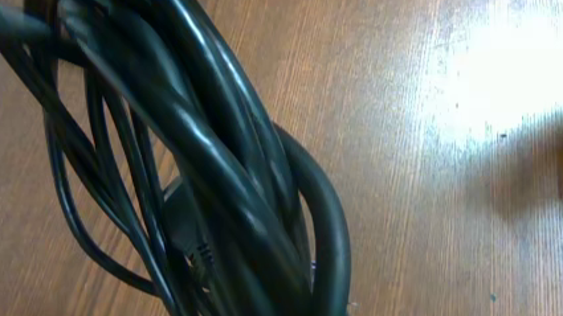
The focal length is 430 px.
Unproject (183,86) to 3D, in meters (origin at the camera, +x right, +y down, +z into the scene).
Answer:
(-0.017, -0.013, 0.077)

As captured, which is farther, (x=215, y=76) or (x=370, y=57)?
(x=370, y=57)

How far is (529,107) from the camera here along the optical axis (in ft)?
1.063

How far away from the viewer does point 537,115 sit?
0.321 metres

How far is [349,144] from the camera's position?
0.317 metres

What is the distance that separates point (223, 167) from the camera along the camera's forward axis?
73 mm

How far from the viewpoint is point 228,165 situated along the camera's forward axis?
74 millimetres

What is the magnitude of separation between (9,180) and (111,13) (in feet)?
0.951

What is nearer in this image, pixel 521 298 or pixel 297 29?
pixel 521 298

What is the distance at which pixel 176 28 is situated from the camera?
0.078 meters

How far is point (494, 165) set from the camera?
1.009ft

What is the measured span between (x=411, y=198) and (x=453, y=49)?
0.440 feet

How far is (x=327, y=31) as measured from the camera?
1.157 feet

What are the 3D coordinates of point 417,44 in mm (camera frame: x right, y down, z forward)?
(112, -93, 346)

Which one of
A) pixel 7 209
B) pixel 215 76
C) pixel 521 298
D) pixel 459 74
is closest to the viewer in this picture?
pixel 215 76

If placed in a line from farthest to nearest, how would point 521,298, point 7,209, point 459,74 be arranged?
point 459,74
point 7,209
point 521,298

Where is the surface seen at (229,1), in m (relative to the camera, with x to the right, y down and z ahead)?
(-0.043, -0.132, 0.366)

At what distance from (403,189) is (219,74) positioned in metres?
0.249

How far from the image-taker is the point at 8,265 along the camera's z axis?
294 millimetres

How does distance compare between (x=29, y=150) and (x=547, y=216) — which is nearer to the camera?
(x=547, y=216)

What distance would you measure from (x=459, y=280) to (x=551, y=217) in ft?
0.274

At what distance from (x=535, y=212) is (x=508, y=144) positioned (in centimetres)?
5.3

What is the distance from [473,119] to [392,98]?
0.208ft
